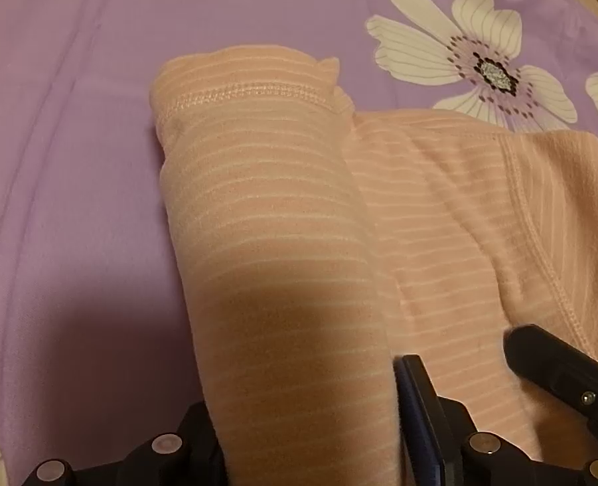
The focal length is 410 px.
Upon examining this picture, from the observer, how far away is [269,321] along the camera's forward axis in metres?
0.083

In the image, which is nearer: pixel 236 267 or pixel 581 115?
pixel 236 267

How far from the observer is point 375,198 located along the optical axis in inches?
5.55

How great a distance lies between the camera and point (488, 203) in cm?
15.4

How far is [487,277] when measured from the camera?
14.1cm

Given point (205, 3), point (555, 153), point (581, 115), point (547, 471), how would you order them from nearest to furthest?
point (547, 471)
point (555, 153)
point (205, 3)
point (581, 115)

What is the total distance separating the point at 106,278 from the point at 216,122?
6.2 cm

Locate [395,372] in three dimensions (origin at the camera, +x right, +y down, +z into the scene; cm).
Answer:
(2.5, 3.4, 10.1)

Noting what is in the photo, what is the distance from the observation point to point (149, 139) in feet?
0.506

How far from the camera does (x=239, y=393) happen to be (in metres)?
0.080

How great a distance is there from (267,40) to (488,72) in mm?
185

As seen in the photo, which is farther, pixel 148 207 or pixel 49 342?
pixel 148 207

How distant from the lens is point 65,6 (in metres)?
0.177

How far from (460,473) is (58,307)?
0.120 m

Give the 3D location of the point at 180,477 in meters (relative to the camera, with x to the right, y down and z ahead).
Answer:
(-0.025, 0.046, 0.070)

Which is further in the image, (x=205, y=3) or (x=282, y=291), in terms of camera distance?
(x=205, y=3)

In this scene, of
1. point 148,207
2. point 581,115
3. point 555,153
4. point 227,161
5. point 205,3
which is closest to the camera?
point 227,161

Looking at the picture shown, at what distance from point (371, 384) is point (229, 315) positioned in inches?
1.34

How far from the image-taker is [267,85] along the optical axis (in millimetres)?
118

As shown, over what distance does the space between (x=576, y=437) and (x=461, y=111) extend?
0.664 feet

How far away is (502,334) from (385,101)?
14.2 centimetres

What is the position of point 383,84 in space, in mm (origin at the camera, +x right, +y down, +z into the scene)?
(48, -93, 223)

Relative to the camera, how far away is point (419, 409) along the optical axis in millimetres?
84
